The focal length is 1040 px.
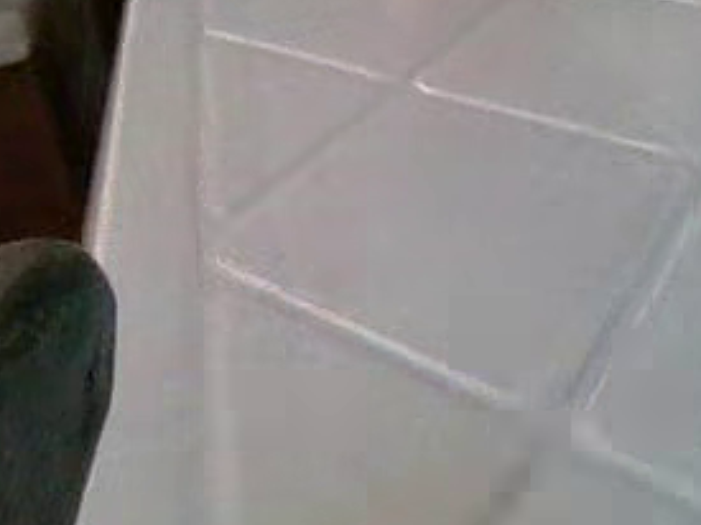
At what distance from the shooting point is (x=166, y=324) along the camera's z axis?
0.237 metres

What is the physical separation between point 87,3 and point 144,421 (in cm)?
38.4

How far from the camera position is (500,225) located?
25.6 cm

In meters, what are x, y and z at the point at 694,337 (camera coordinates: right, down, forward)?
(0.072, 0.016, 0.214)

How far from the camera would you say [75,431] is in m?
0.090

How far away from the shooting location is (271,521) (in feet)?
0.611

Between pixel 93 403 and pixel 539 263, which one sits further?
pixel 539 263

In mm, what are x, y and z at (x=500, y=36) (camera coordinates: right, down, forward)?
(52, -78, 354)

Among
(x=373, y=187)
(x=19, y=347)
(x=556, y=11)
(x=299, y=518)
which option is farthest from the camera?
(x=556, y=11)

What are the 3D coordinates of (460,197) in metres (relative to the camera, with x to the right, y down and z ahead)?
(0.028, -0.017, 0.270)

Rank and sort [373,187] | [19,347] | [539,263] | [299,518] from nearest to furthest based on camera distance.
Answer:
[19,347]
[299,518]
[539,263]
[373,187]

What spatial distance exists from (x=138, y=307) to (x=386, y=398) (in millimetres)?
69

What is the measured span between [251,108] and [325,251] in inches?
3.58

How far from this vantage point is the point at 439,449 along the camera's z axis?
0.643ft

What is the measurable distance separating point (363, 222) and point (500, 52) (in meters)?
0.111

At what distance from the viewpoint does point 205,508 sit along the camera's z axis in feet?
0.625

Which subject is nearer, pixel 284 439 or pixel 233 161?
pixel 284 439

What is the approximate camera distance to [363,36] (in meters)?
0.368

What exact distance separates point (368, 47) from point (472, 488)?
20.9cm

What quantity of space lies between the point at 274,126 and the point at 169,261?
74 millimetres

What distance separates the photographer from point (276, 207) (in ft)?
0.903

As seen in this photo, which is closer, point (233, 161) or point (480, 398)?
point (480, 398)

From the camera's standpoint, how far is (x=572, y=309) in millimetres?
226
